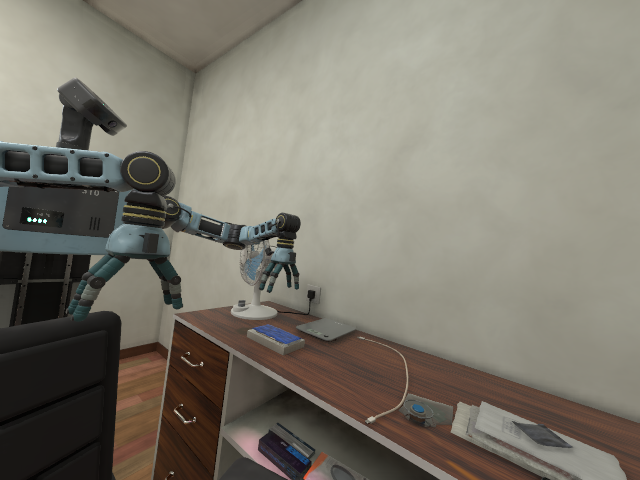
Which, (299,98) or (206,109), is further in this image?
(206,109)

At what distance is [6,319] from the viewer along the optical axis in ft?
2.20

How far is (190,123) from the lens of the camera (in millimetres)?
2249

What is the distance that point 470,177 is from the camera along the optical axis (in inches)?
34.01

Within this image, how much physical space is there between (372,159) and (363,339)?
0.78 meters

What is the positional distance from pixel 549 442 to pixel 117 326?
0.86 m

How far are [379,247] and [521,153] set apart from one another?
56.8 cm

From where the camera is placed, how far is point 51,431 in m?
0.38

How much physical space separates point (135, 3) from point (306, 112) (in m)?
1.50

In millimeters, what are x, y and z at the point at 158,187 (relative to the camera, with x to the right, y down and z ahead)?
(-263, -86, 394)

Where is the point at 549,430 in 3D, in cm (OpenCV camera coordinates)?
(46.9, 39.0, 49.4)

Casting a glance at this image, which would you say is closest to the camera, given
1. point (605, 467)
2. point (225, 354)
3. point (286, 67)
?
point (605, 467)

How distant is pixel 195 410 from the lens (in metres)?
0.83

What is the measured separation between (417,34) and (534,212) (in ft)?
2.88

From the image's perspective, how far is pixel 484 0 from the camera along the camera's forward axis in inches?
35.16

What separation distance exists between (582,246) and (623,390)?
0.37 meters

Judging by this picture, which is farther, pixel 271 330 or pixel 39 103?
pixel 39 103

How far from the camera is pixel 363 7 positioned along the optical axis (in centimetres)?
121.4

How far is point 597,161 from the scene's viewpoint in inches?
26.89

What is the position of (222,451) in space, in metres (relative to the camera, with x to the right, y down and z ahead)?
(-0.298, 0.647, 0.739)

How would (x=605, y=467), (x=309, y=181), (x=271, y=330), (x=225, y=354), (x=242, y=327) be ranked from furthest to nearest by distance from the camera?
1. (x=309, y=181)
2. (x=242, y=327)
3. (x=271, y=330)
4. (x=225, y=354)
5. (x=605, y=467)

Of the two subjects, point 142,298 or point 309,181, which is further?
point 142,298

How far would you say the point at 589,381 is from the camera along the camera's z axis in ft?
2.14
